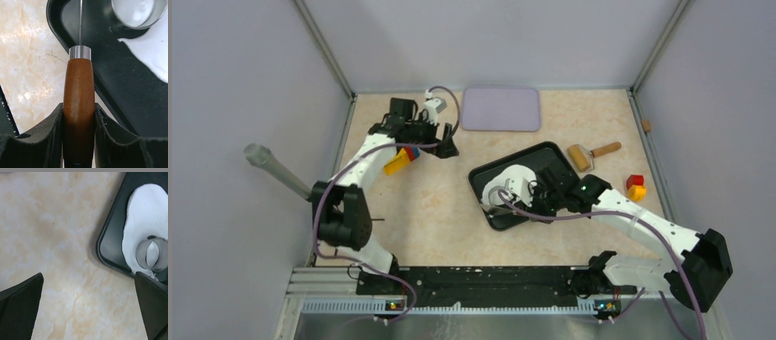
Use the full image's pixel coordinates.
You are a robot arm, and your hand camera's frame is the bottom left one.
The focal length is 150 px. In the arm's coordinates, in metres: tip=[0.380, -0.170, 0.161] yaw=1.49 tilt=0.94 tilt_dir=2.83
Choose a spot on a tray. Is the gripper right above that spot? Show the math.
Tray: pixel (107, 242)
Spot straight below the gripper: (67, 268)
Error right in the picture ≈ 0.082 m
Error up in the picture ≈ 0.054 m
Picture right, in the arm's axes = (cos(yaw), sin(yaw)) = (cos(1.49), sin(1.49)) = (0.081, 0.997)
Picture up, in the arm's axes = (-sin(yaw), cos(yaw)) = (-0.997, 0.081)
Move = error right × picture right + error up × picture up = 0.082 × (0.081, 0.997) + 0.054 × (-0.997, 0.081) = (-0.047, 0.086) m
Goal = tip + move = (0.380, -0.170) + (-0.047, 0.086) = (0.333, -0.084) m
Length of the move = √((-0.047)² + 0.086²) = 0.098 m
Lined up (within 0.02 m)? 0.098 ≥ 0.02, so no
